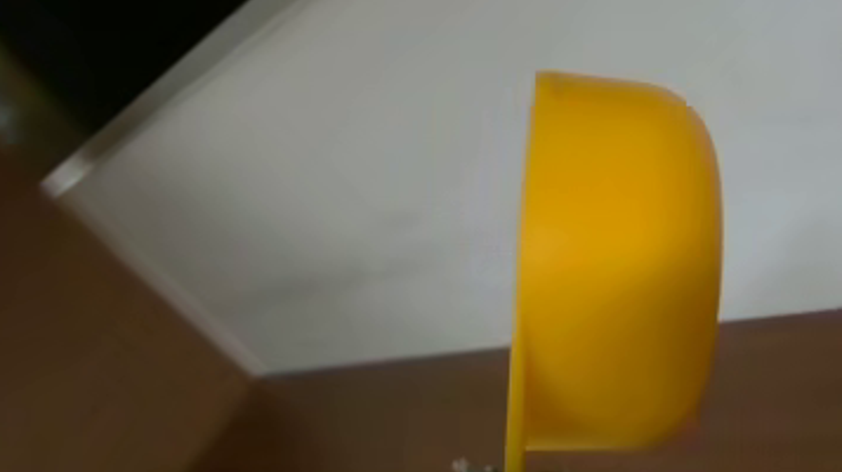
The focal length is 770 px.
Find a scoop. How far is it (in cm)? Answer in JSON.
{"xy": [621, 225], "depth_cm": 9.5}
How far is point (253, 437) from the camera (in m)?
0.953
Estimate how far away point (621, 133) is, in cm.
10.3
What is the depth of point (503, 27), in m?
0.490
